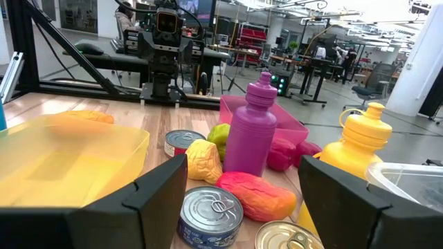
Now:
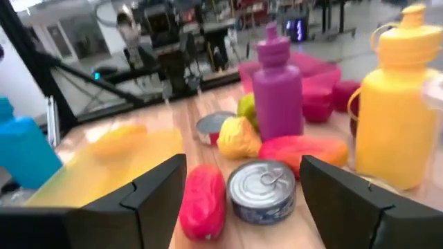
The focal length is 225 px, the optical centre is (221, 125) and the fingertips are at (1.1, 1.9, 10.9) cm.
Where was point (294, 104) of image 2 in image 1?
[263, 147]
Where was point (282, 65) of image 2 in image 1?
[263, 109]
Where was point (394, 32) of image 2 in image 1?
[359, 117]
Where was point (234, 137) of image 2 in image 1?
[199, 158]
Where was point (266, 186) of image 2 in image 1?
[215, 213]
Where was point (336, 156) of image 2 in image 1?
[284, 205]
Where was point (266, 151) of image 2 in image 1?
[224, 181]
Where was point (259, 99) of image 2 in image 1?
[234, 133]
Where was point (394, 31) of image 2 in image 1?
[359, 117]
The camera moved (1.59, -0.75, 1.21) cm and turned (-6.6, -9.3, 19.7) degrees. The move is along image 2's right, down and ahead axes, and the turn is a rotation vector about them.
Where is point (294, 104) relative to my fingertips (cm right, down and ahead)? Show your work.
Match in image 1: (263, 147)
Lens distortion: small
Corrected for the turn = (263, 147) rotated by (6.6, 9.3, -19.7) degrees = (302, 99)
Disparity in x = 302 - 294 = 8 px, too small to triangulate
Depth ≈ 34.4 cm
Right of the camera = (x - centre x) × depth / focal length = (294 - 221) × 34.4 / 225 = 11.2 cm
Down from the camera = (y - centre y) × depth / focal length = (104 - 125) × 34.4 / 225 = -3.2 cm
From the fingertips = (right, down, depth) - fingertips = (11.2, -3.2, 34.4) - (1.1, 1.9, 10.9) = (10.1, -5.1, 23.5) cm
Between the fingers? no
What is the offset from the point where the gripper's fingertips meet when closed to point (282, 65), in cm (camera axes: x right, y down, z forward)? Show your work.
Match in image 1: (263, 109)
Lens distortion: small
Corrected for the turn = (263, 109) rotated by (6.6, 9.3, -19.7) degrees = (290, 61)
Disparity in x = 290 - 282 = 8 px, too small to triangulate
Depth ≈ 32.9 cm
Right of the camera = (x - centre x) × depth / focal length = (282 - 221) × 32.9 / 225 = 8.9 cm
Down from the camera = (y - centre y) × depth / focal length = (65 - 125) × 32.9 / 225 = -8.8 cm
From the fingertips = (right, down, depth) - fingertips = (8.9, -8.8, 32.9) - (1.1, 1.9, 10.9) = (7.8, -10.7, 22.0) cm
Between the fingers? no
